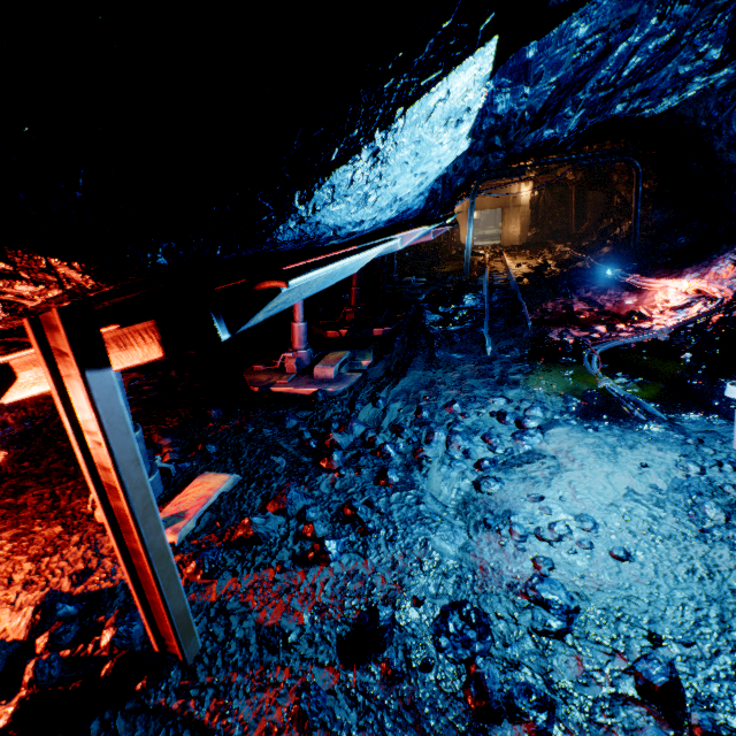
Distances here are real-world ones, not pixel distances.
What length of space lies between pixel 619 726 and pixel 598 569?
87 centimetres

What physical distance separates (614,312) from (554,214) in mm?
17253

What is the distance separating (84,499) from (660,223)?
1518 centimetres

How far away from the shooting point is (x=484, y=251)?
71.3 ft

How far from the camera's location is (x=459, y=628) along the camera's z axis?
2.18 m

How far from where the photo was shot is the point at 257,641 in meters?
2.16

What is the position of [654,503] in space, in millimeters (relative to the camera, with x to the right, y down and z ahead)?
(2292, 1079, 2939)

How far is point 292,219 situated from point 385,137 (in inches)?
16.1

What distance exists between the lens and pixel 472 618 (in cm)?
222

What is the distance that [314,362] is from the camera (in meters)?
6.57

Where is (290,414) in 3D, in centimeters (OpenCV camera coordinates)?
(-100, 60, 473)

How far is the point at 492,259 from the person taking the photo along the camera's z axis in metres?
18.3

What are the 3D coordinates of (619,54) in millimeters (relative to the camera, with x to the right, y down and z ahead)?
(2910, -3629, 4262)

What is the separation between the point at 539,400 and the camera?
15.9ft

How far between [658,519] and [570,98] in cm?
504

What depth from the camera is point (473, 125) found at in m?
5.12

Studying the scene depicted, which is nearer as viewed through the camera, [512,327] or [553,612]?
[553,612]

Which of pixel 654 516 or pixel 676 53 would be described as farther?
pixel 676 53

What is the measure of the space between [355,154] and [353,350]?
570 cm

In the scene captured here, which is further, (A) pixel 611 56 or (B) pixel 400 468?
(A) pixel 611 56

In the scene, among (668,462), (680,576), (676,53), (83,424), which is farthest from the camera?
(676,53)

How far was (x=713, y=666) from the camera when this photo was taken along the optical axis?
1.90 metres

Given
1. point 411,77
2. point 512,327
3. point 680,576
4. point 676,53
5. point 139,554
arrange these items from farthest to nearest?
point 512,327 > point 676,53 > point 680,576 > point 139,554 > point 411,77
